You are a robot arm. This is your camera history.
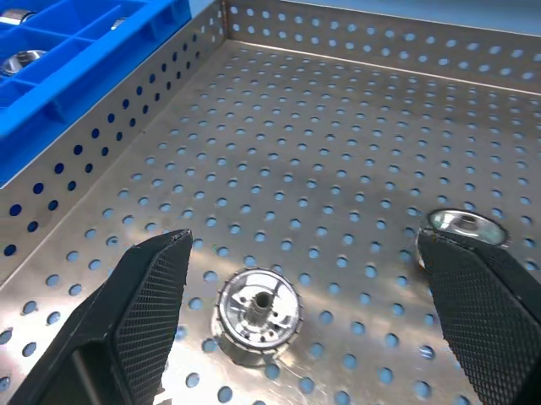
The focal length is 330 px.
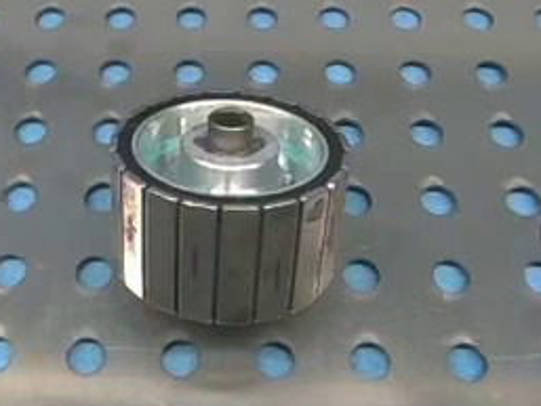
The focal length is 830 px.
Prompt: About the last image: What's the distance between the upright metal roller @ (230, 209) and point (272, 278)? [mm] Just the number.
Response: 17

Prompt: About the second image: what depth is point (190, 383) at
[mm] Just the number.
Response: 151

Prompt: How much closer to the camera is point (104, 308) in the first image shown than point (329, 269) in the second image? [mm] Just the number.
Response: 90

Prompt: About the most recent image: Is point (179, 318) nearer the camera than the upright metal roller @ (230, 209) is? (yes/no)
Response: no

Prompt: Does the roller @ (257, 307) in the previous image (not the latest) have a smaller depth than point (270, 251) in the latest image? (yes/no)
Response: no

